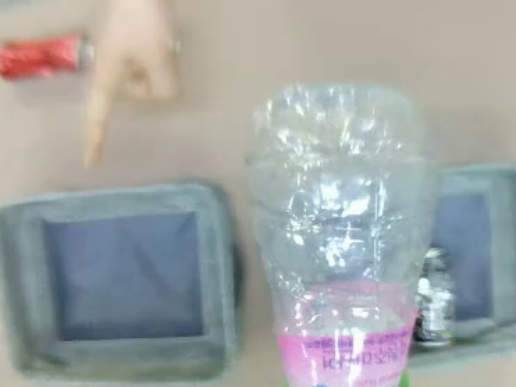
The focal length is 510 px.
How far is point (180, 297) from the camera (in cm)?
60.3
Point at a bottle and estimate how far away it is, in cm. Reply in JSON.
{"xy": [341, 166], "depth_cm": 9.9}
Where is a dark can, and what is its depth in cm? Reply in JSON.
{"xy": [433, 330], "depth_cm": 56.2}
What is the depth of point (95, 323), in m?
0.604
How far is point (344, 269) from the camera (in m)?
0.102
